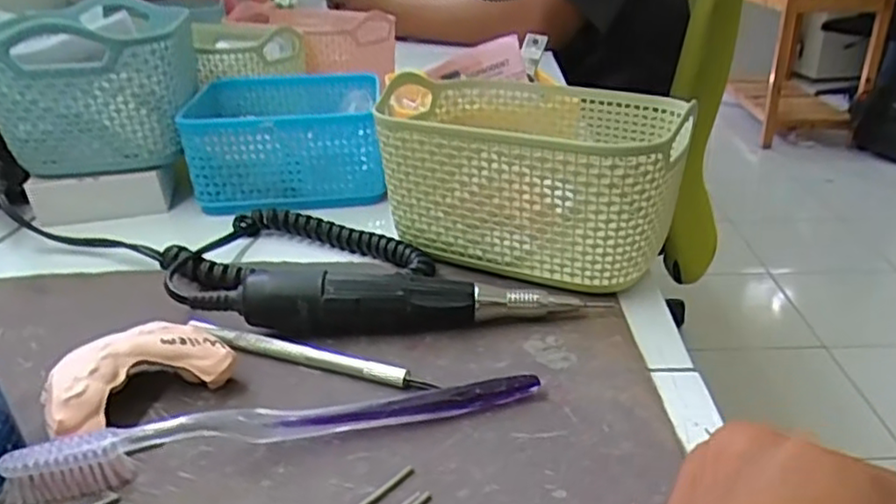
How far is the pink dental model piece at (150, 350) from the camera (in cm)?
26.6
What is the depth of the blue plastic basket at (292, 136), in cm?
49.6
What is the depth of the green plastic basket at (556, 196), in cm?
38.8
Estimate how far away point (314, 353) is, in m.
0.294
